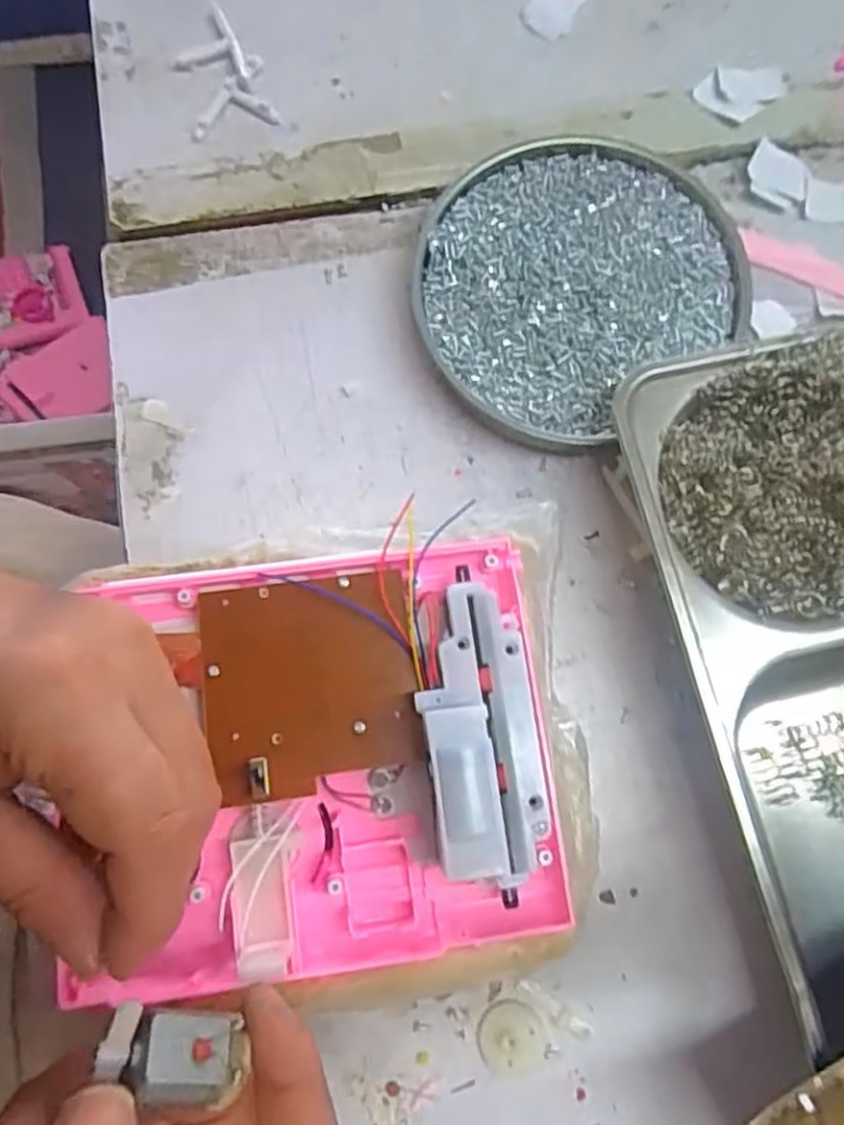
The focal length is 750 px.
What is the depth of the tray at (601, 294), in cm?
32.1
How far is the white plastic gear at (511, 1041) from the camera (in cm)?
27.1
